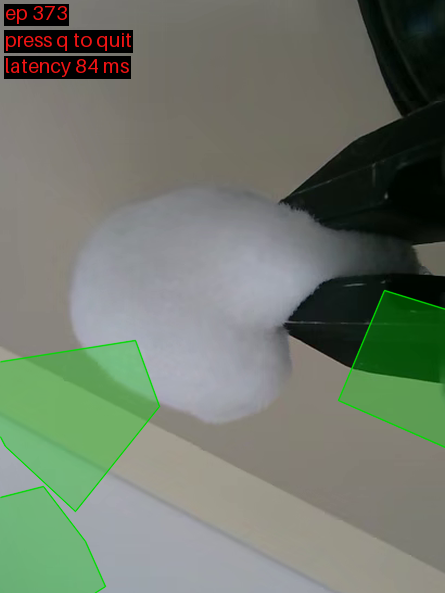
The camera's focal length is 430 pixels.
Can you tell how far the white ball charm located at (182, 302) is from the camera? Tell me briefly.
Maybe 69 mm.
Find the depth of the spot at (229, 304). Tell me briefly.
69 mm or so.
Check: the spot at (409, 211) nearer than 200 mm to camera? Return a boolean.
true
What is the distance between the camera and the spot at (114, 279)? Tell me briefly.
Close to 74 mm.
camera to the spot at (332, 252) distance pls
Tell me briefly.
Around 65 mm.
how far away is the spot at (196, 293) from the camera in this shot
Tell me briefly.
Somewhere near 69 mm.
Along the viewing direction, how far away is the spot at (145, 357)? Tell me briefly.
The depth is 73 mm.
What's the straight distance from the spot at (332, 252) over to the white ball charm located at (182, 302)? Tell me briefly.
approx 25 mm
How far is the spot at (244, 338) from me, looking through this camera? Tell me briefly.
It's 71 mm away.
